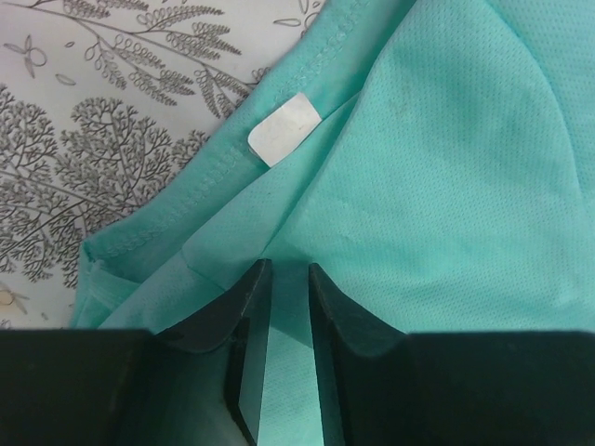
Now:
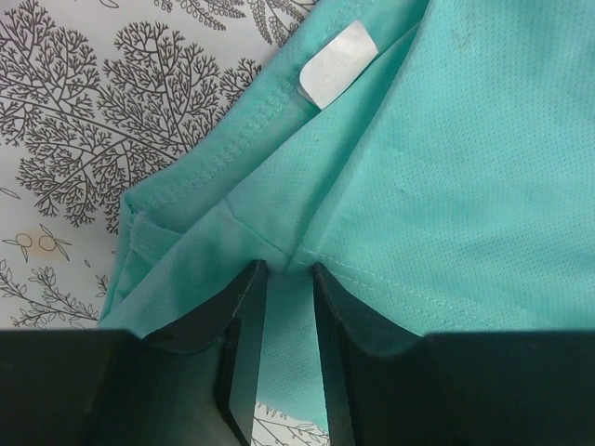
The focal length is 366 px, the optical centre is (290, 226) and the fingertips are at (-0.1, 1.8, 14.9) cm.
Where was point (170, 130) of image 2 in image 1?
[125, 194]
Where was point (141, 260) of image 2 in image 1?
[100, 305]
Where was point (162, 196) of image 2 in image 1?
[120, 244]
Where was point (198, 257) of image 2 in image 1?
[157, 303]
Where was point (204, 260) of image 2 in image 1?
[163, 306]
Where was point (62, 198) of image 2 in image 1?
[20, 255]
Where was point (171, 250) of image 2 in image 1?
[130, 297]
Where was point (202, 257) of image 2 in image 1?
[161, 303]
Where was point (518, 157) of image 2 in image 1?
[453, 212]
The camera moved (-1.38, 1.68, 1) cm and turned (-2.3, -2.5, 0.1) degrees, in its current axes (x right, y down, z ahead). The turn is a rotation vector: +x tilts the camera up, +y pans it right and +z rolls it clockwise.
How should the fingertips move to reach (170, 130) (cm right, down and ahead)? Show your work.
Match in image 1: (125, 194)
Lens distortion: small
With the camera's turn undone = (125, 194) rotated by (2.3, 2.5, -0.1) degrees = (143, 180)
Parallax in y = 180 − 130 = 50 px
Pixels from centre = 180 − 226 = -46 px
Depth = (focal length × move down − pixels from centre × move ahead) ÷ parallax = (366 × 1.68 − (-46) × 1) ÷ 50 = (614.88 − (-46)) ÷ 50 = 660.88 ÷ 50 = 13.2 cm
Right of the camera = (x − centre x) × depth ÷ focal length = (170 − 290) × 13.2 ÷ 366 = -4.3 cm
Down from the camera = (y − centre y) × depth ÷ focal length = (130 − 226) × 13.2 ÷ 366 = -3.5 cm
From the fingertips = (right, down, depth) − fingertips = (-4.3, -3.5, 13.2) − (-0.1, 1.8, 14.9) = (-4.2, -5.3, -1.7) cm
Between the fingers? no
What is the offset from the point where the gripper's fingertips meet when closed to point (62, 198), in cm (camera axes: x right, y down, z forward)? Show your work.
Match in image 1: (20, 255)
Lens distortion: small
With the camera's turn undone = (20, 255) rotated by (2.3, 2.5, -0.1) degrees = (45, 240)
Parallax in y = 240 − 198 = 42 px
Pixels from centre = 240 − 226 = 14 px
Depth = (focal length × move down − pixels from centre × move ahead) ÷ parallax = (366 × 1.68 − 14 × 1) ÷ 42 = (614.88 − 14) ÷ 42 = 600.88 ÷ 42 = 14.3 cm
Right of the camera = (x − centre x) × depth ÷ focal length = (62 − 290) × 14.3 ÷ 366 = -8.9 cm
Down from the camera = (y − centre y) × depth ÷ focal length = (198 − 226) × 14.3 ÷ 366 = -1.1 cm
From the fingertips = (right, down, depth) − fingertips = (-8.9, -1.1, 14.3) − (-0.1, 1.8, 14.9) = (-8.8, -2.9, -0.6) cm
Between the fingers? no
